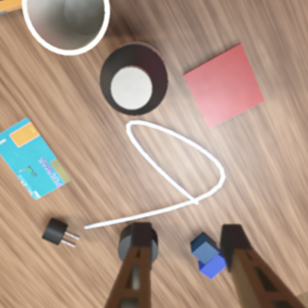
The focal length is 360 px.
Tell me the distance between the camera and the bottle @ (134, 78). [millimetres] 266 mm
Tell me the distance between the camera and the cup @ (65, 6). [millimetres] 355 mm
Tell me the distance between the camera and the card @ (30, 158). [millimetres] 409 mm
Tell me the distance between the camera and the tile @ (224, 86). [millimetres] 378 mm
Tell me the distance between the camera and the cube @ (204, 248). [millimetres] 422 mm
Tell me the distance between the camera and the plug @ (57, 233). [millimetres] 415 mm
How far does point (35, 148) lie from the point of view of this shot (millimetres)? 405 mm
